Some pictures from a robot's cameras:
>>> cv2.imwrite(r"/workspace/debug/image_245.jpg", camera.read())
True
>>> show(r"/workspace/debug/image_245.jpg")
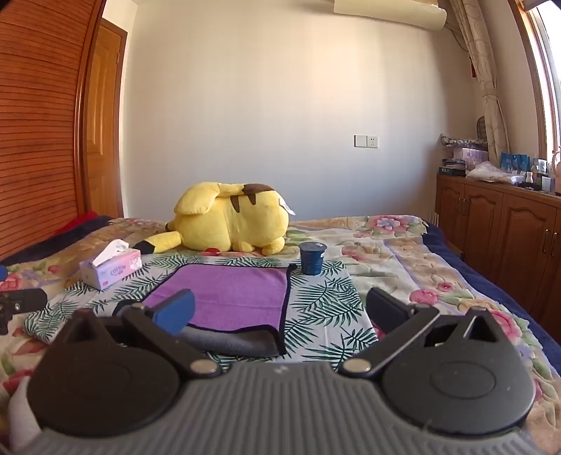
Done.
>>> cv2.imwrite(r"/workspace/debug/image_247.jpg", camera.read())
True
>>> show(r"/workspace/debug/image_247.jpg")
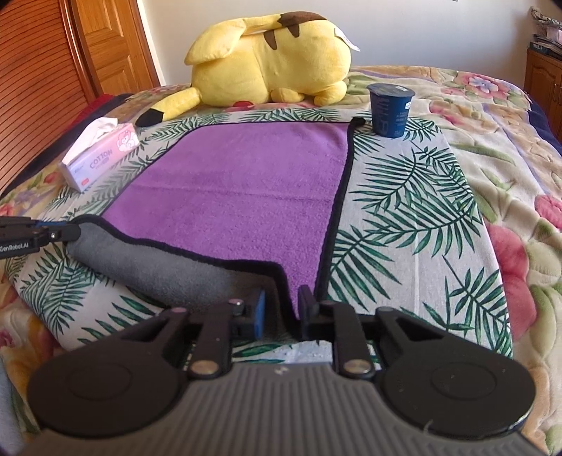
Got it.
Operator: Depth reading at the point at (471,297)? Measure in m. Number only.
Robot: 0.15
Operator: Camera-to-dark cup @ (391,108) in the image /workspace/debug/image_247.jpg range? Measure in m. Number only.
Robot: 0.30
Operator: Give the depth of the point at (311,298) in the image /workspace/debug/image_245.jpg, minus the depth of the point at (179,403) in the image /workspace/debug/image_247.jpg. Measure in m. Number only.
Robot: 0.47
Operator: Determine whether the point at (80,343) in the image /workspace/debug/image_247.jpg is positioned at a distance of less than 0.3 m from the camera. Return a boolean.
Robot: true
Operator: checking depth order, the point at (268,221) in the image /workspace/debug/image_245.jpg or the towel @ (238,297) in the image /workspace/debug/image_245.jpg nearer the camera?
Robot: towel @ (238,297) in the image /workspace/debug/image_245.jpg
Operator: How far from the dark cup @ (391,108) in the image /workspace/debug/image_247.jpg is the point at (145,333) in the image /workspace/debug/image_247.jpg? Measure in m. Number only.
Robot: 0.35
